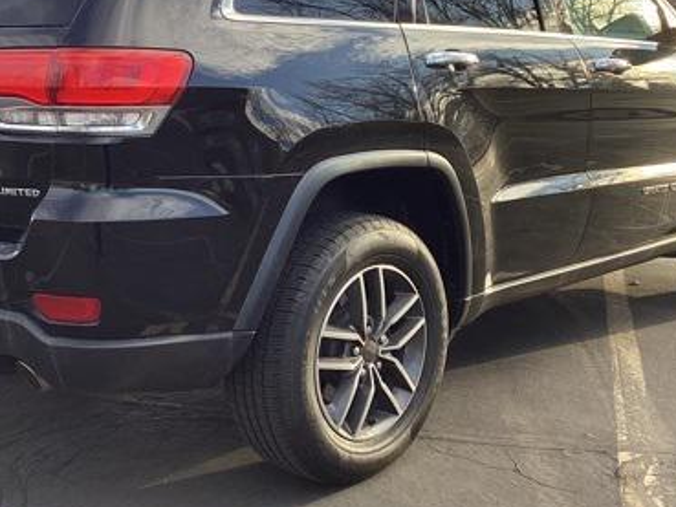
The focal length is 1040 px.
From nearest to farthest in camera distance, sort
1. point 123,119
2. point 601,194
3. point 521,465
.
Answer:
point 123,119 < point 521,465 < point 601,194

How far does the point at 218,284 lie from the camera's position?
2878 millimetres

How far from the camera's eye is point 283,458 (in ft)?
10.5

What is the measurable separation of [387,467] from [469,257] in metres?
0.78

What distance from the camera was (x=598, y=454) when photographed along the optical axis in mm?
3697

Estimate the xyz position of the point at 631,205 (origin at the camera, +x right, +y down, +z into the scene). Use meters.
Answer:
(1.24, -0.20, 4.52)

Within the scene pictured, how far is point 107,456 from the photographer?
3608 mm

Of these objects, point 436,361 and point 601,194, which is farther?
point 601,194

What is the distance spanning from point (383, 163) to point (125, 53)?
0.93 meters

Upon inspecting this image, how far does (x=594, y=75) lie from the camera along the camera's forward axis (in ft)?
13.9

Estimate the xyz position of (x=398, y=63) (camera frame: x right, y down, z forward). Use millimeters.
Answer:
(192, -607, 3315)

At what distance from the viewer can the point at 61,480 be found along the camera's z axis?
341cm

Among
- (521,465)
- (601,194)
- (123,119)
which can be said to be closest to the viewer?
(123,119)

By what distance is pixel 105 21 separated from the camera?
2.70 metres

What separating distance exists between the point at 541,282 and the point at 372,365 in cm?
101

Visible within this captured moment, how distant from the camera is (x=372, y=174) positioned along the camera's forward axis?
3357mm

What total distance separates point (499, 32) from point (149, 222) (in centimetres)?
171

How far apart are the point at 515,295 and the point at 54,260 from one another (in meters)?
1.94

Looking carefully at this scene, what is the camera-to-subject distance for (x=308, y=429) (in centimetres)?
314

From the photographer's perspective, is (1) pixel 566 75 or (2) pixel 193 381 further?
(1) pixel 566 75

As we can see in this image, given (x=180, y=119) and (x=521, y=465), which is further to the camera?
(x=521, y=465)

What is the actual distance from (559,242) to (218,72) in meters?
1.86

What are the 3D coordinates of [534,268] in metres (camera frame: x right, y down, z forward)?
(0.75, 0.05, 4.08)
